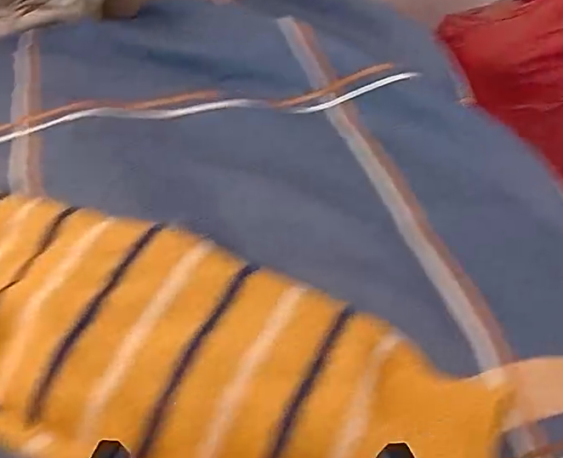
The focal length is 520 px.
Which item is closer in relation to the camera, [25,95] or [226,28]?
[25,95]

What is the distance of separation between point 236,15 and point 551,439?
0.330 metres

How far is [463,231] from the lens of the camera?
0.247m

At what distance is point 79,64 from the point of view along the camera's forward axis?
1.064ft

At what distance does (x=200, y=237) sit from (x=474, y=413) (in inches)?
5.34

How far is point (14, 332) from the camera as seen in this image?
0.606 feet

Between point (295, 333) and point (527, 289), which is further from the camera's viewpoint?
point (527, 289)

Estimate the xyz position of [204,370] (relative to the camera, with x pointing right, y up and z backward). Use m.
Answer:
(-0.027, -0.050, -0.179)

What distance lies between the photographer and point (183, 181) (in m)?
0.253

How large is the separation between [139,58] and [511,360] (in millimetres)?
286

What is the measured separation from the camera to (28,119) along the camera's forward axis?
0.284m

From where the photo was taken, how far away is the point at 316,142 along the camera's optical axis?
28.4cm

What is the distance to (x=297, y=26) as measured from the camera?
0.345m

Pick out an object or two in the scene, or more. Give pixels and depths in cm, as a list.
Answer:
- red bag (556,69): 46.0 cm
- bedspread (262,172): 26.1 cm

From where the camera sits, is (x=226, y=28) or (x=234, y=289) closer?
(x=234, y=289)

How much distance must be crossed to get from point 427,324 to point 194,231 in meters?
0.109

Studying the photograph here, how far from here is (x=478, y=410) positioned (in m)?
0.176

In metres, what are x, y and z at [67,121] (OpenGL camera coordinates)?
(-0.122, 0.066, -0.283)
